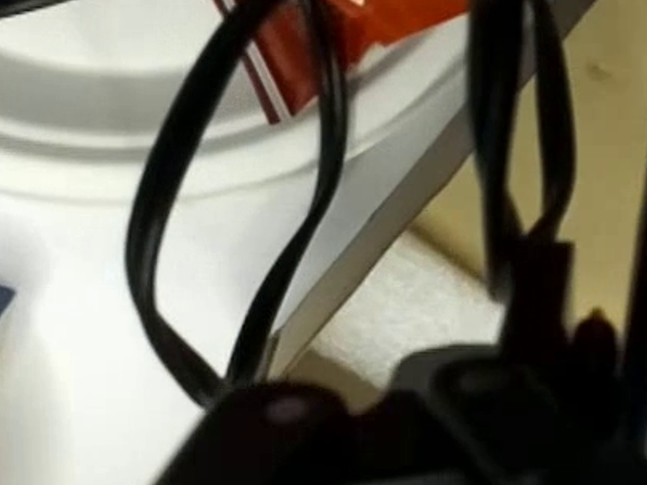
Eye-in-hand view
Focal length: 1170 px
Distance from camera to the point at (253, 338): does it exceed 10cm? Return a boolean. true
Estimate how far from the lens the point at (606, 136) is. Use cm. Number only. 30.0
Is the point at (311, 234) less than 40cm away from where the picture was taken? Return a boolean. true
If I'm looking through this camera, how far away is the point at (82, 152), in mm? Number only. 300
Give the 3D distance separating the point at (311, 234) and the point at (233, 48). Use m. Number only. 0.063
